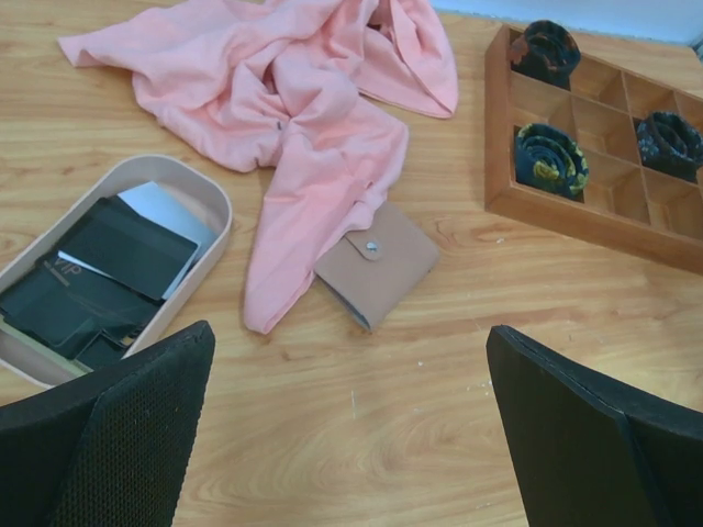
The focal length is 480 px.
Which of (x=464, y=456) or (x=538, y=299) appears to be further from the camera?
(x=538, y=299)

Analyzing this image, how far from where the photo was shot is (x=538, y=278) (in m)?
0.489

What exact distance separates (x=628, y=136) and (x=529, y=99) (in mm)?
126

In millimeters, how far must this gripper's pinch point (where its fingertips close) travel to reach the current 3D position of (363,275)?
257

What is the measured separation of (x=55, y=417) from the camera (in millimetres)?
71

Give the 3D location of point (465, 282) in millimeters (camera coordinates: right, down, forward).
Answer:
(110, 19, 461)

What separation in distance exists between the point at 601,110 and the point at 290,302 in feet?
1.502

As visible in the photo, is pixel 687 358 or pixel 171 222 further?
pixel 687 358

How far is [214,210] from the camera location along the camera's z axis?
0.396 metres

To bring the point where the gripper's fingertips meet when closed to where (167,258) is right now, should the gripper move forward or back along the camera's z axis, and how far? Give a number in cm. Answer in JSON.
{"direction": "forward", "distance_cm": 20.5}

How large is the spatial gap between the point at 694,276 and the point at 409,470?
43.4cm

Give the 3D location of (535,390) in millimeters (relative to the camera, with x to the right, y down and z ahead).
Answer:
(42, 29, 107)

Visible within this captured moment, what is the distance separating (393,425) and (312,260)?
152 millimetres

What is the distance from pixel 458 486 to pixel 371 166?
0.296 m

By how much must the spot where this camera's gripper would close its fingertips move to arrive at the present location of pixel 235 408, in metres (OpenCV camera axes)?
(-0.086, 0.089, 0.204)

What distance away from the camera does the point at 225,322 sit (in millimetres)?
379

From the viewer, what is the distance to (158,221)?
379 mm

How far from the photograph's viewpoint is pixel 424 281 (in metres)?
0.449

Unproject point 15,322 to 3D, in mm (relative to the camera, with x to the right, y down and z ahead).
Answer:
(-222, 39, 309)

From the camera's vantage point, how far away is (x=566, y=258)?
51.1 cm

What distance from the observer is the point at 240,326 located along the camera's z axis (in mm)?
381

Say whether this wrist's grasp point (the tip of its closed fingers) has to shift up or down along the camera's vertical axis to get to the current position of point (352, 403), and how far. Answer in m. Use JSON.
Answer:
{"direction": "down", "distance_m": 0.092}

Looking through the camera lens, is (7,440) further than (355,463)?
No

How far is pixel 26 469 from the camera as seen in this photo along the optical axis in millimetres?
64

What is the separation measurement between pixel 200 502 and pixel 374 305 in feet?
0.636

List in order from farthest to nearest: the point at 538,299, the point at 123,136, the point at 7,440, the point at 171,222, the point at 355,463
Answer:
the point at 538,299
the point at 123,136
the point at 171,222
the point at 355,463
the point at 7,440

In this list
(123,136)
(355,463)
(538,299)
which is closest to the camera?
(355,463)
